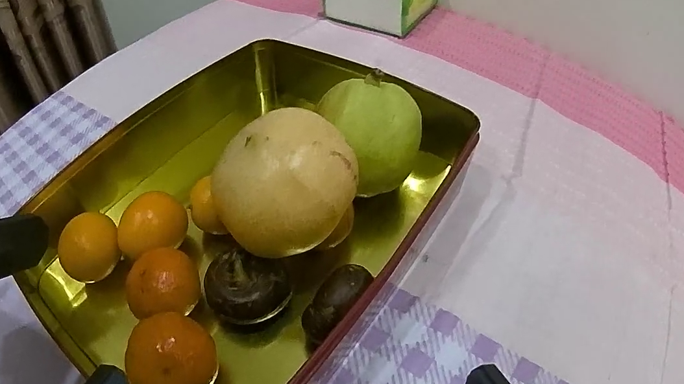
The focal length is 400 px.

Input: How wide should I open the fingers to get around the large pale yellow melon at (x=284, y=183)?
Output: ~62 millimetres
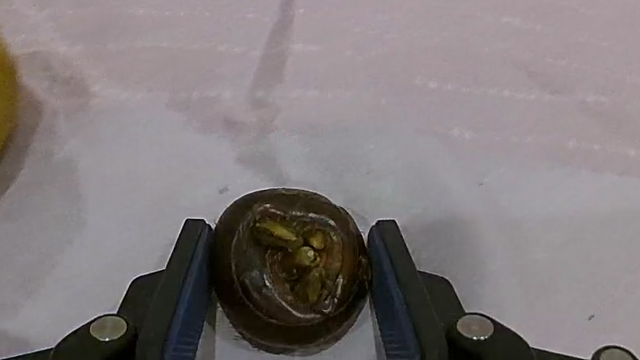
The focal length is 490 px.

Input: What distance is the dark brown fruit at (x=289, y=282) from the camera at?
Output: ~94 millimetres
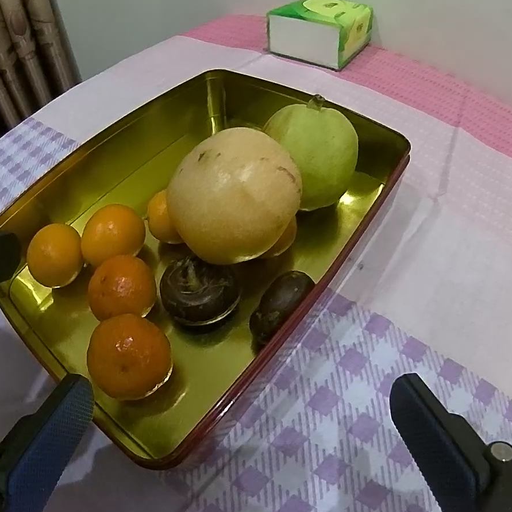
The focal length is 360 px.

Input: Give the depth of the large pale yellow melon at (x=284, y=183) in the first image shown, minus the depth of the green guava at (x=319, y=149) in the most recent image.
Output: -36 millimetres
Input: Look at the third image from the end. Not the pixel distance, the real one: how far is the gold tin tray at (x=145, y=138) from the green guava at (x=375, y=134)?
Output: ~144 millimetres
